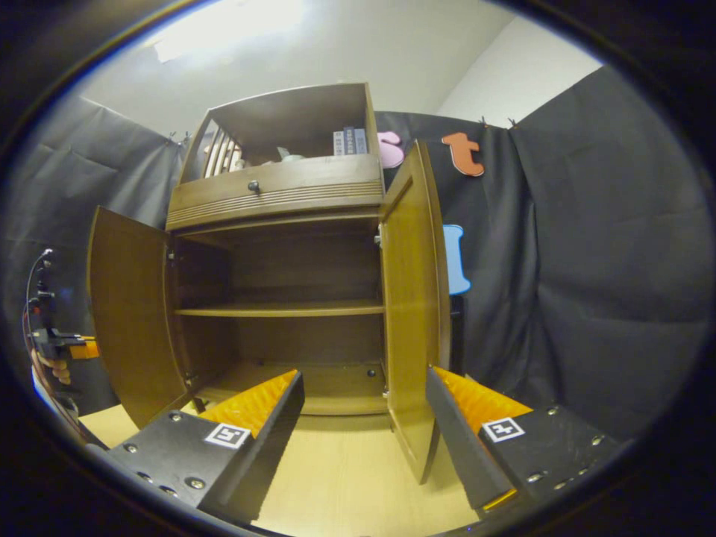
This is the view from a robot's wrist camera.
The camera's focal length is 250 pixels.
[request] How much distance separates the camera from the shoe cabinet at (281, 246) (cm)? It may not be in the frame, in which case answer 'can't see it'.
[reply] 83.0 cm
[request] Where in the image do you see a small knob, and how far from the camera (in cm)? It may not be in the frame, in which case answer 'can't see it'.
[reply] (253, 186), 47.3 cm
